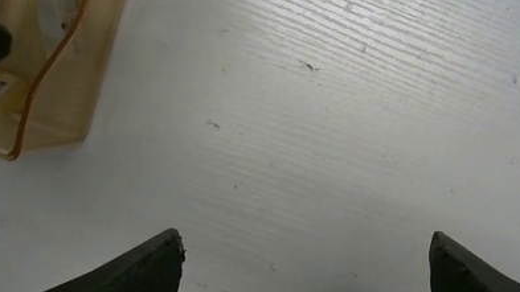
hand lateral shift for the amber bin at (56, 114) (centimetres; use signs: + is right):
-14.9
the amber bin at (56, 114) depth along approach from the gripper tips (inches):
5.3
